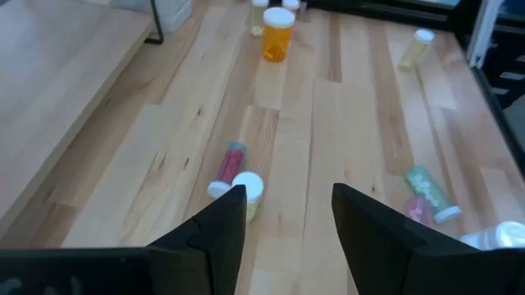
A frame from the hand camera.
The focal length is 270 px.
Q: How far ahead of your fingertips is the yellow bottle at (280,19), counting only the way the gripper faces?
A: About 31.7cm, forward only.
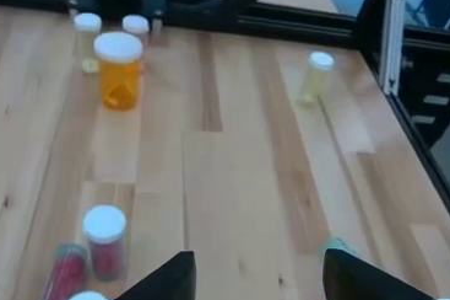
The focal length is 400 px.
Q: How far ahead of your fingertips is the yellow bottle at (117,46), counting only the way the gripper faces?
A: About 31.3cm, forward only.
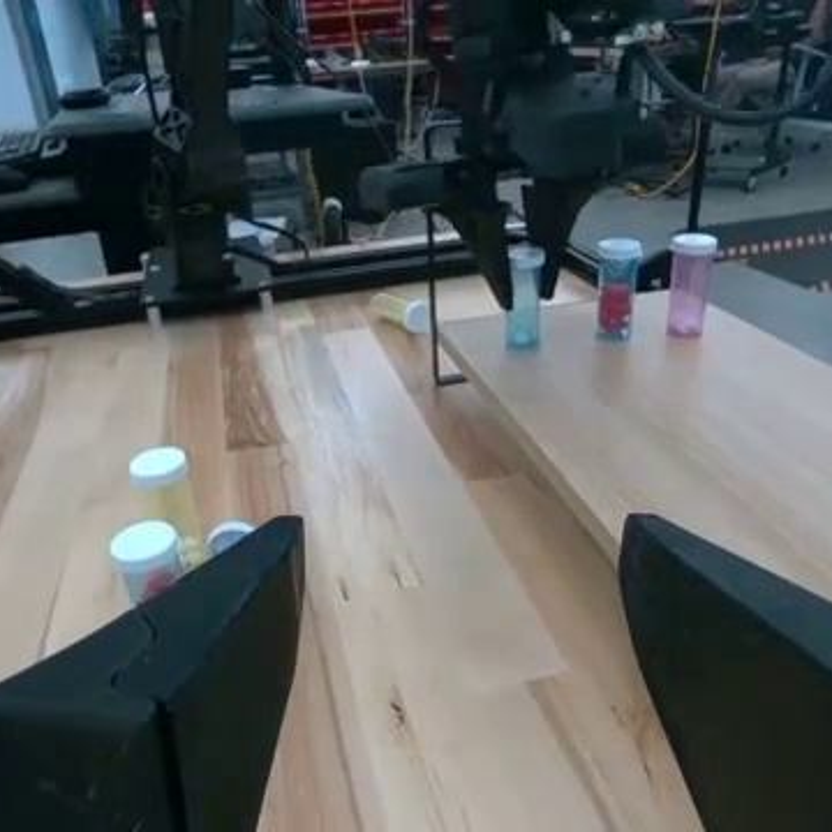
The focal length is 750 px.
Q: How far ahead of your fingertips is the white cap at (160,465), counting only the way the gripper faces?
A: About 22.4cm, forward only.
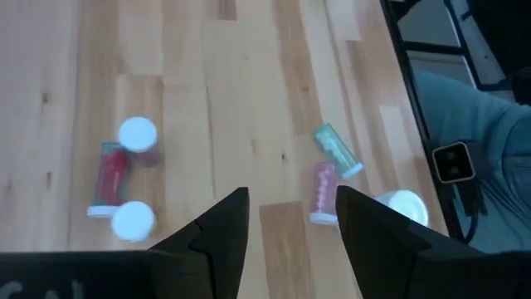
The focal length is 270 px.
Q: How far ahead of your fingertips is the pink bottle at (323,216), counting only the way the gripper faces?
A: About 12.7cm, forward only.
